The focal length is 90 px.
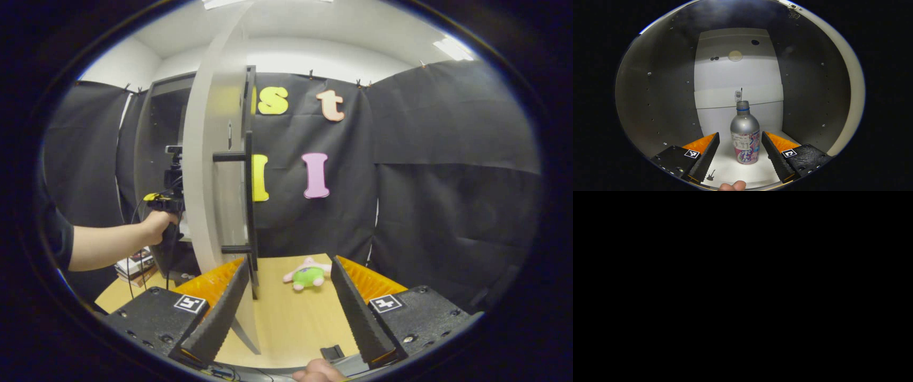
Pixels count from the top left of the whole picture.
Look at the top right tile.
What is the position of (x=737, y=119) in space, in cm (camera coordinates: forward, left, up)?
(15.2, 0.7, -4.9)

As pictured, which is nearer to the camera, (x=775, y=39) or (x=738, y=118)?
(x=738, y=118)

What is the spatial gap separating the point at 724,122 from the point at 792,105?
9.76 inches

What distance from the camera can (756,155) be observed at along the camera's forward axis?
150 millimetres

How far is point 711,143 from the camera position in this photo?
0.10 metres

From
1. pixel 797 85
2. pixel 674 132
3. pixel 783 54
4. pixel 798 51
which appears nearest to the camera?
pixel 674 132

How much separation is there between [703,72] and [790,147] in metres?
0.34

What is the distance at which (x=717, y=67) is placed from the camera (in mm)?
284

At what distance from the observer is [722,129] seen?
28.7 centimetres

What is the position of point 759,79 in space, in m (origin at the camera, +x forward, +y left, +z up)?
(0.299, -0.066, 0.070)

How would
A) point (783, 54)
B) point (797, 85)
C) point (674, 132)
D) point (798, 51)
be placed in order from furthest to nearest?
point (783, 54) > point (797, 85) > point (798, 51) > point (674, 132)

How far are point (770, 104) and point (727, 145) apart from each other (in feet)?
0.76

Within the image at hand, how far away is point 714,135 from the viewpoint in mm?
125

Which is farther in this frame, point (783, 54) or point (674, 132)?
point (783, 54)

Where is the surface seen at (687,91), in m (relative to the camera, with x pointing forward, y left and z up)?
(0.221, 0.167, 0.020)

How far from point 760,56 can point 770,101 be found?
20.5cm

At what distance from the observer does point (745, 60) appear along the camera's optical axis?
295mm

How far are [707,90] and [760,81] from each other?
0.19 m

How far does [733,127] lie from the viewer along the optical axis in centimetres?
15.2

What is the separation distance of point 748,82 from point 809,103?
0.688 feet

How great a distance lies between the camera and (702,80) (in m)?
0.28

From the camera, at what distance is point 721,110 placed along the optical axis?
285 mm

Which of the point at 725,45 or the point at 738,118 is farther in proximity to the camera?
the point at 725,45
